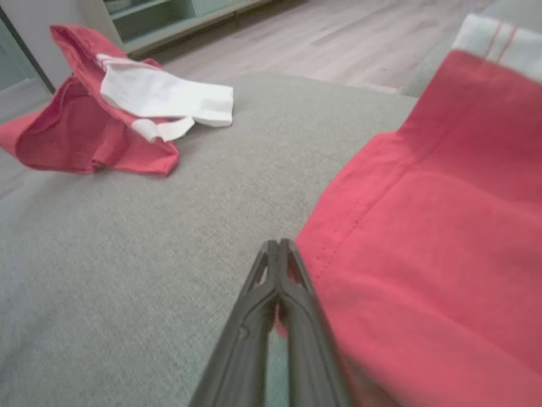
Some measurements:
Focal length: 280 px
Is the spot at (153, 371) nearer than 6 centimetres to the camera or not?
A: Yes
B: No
B
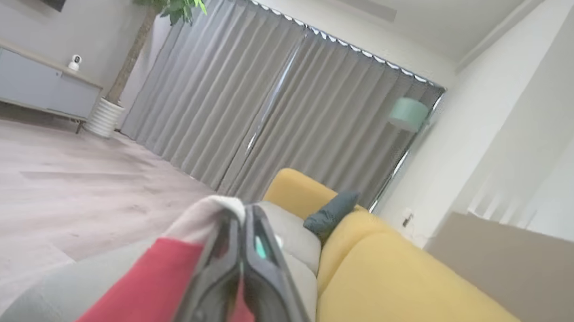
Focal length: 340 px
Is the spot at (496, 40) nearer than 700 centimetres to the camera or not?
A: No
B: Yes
B
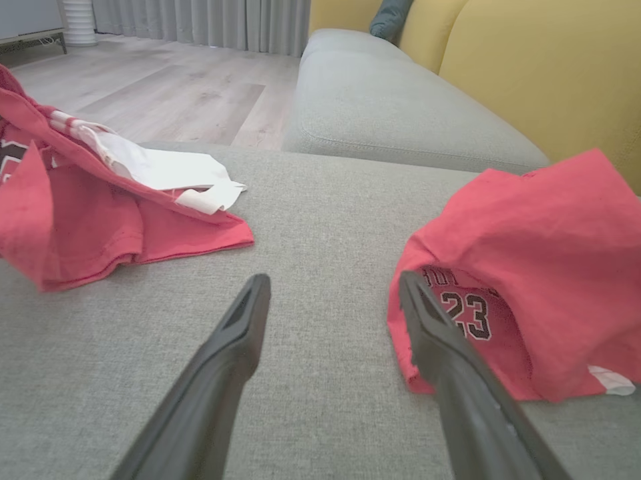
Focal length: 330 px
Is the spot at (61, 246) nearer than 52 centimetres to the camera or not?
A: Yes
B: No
A
